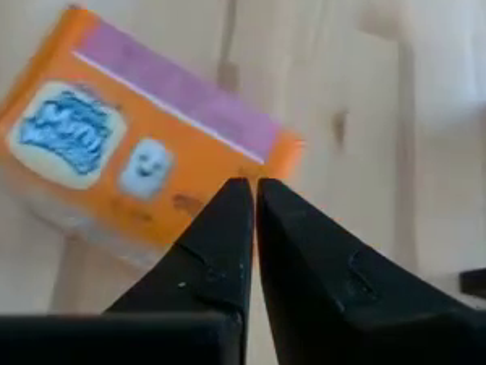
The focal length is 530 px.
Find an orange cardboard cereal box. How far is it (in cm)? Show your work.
Pixel: (114, 130)
Edges: (89, 221), (187, 74)
Apparent span = sqrt((187 - 89)**2 + (221 - 74)**2) = 177 px
Physical span ~ 4.3 cm
Depth = focal length * physical span / apparent span = 530 * 4.3 / 177 = 12.9 cm
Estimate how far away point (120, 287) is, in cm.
22.9
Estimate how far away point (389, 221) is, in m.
0.278
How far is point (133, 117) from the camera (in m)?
0.127
